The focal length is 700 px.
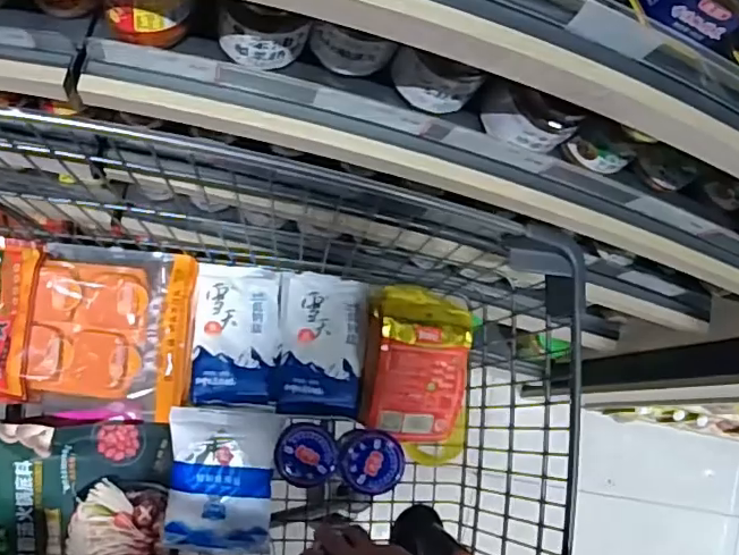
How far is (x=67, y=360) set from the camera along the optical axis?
0.73m

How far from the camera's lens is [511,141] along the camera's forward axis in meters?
0.56

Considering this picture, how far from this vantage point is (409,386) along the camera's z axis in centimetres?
75.1

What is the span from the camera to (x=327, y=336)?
78.2cm

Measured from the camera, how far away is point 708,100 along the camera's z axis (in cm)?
41.7

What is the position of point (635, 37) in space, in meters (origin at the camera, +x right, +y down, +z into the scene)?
(0.166, -0.150, 0.392)

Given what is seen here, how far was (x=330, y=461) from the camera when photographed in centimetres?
66.8

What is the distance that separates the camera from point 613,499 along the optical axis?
51.76 inches

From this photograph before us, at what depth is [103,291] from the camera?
29.10 inches

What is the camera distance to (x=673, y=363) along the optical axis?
39.26 inches
